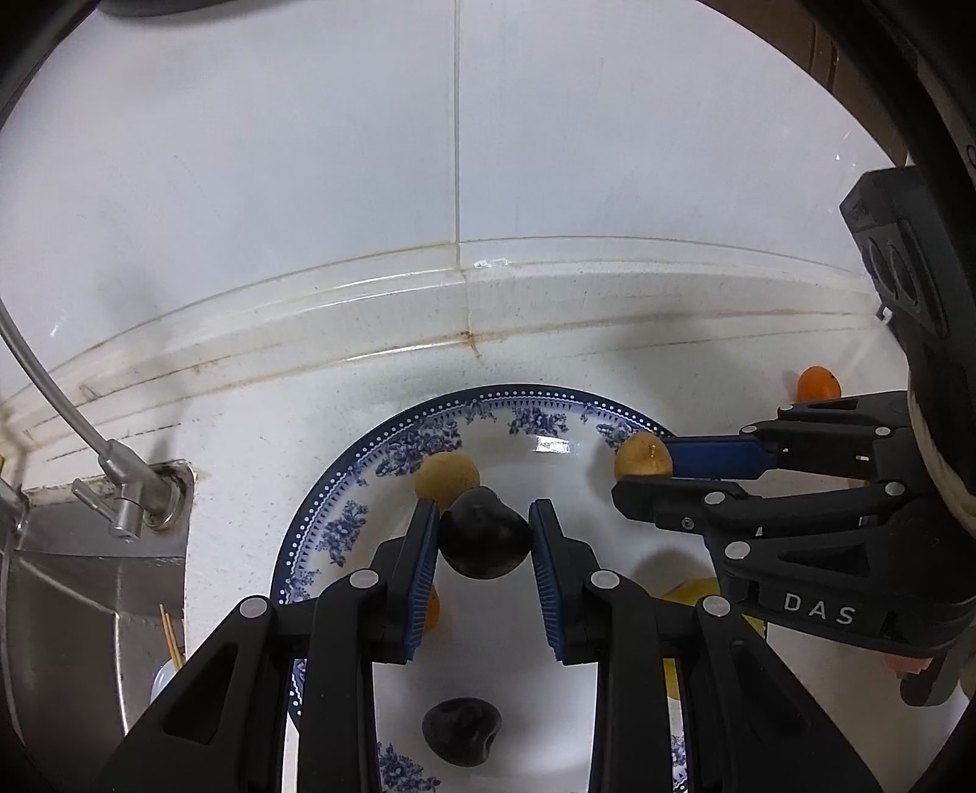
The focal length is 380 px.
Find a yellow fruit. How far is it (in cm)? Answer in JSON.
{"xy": [445, 474], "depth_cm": 15.2}
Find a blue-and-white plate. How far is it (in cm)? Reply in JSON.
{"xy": [537, 441], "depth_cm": 18.3}
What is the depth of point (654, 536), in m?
0.154
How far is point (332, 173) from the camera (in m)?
0.149
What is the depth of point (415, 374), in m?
0.222
